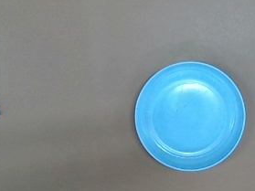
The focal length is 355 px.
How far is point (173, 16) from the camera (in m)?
0.647
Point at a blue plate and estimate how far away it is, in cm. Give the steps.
Pixel: (189, 115)
Endpoints: (134, 116), (246, 116)
Size in the image = 246 - 134 = 112 px
Physical size ≈ 19.9 cm
Distance from the camera = focal length * physical size / size in the image = 355 * 19.9 / 112 = 63.1 cm
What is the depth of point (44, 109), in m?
0.654
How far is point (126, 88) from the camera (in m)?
0.653
